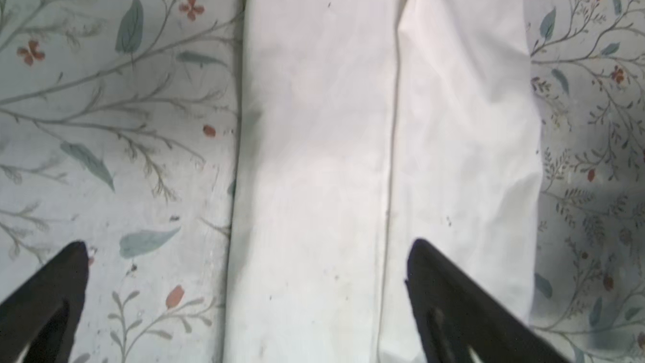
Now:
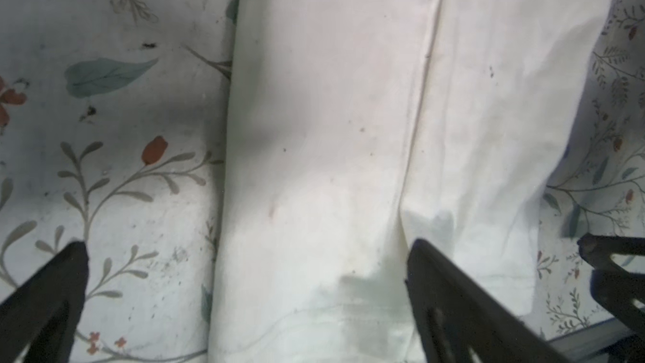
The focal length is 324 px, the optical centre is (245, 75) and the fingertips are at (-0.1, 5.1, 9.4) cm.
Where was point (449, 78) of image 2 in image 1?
[407, 231]
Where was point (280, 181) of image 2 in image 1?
[268, 325]
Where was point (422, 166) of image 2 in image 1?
[393, 309]
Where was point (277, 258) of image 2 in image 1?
out of view
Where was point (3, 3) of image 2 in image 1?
[88, 198]
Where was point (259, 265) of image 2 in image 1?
out of view
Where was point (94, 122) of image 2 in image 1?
[135, 275]
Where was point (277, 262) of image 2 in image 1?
out of view
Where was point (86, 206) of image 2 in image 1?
[124, 342]
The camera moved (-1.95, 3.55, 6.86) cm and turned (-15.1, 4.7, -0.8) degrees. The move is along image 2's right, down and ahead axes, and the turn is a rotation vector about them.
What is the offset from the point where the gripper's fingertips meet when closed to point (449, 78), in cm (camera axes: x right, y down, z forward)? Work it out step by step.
Same point in image 1: (407, 231)
Lens distortion: small
Corrected for the turn = (407, 231) rotated by (15.1, -4.7, 0.8) degrees = (362, 134)
Shift in x = 362 - 449 = -87 px
Pixels from centre = 362 - 245 = 117 px
Depth = (focal length · move right - pixels from centre · move ahead) / shift = (324 · (-1.95) - 117 · 6.86) / (-87) = (-631.8 - 802.62) / (-87) = -1434.42 / (-87) = 16.5 cm
Right of the camera = (x - centre x) · depth / focal length = (449 - 245) · 16.5 / 324 = 10.4 cm
Down from the camera = (y - centre y) · depth / focal length = (78 - 75) · 16.5 / 324 = 0.2 cm
Offset = (right, down, depth) - fingertips = (10.4, 0.2, 16.5) - (-0.1, 5.1, 9.4) = (10.5, -4.9, 7.1) cm
Is that point where the fingertips would close? no
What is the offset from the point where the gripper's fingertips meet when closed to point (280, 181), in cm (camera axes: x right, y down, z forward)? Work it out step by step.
Same point in image 1: (268, 325)
Lens distortion: small
Corrected for the turn = (268, 325) rotated by (15.1, -4.7, 0.8) degrees = (237, 209)
Shift in x = 237 - 280 = -43 px
Pixels from centre = 237 - 245 = -8 px
Depth = (focal length · move right - pixels from centre · move ahead) / shift = (324 · (-1.95) - (-8) · 6.86) / (-43) = (-631.8 - (-54.88)) / (-43) = -576.92 / (-43) = 13.4 cm
Right of the camera ≈ 1.4 cm
Down from the camera ≈ 4.1 cm
Offset = (right, down, depth) - fingertips = (1.4, 4.1, 13.4) - (-0.1, 5.1, 9.4) = (1.5, -1.0, 4.0) cm
Is that point where the fingertips would close? no
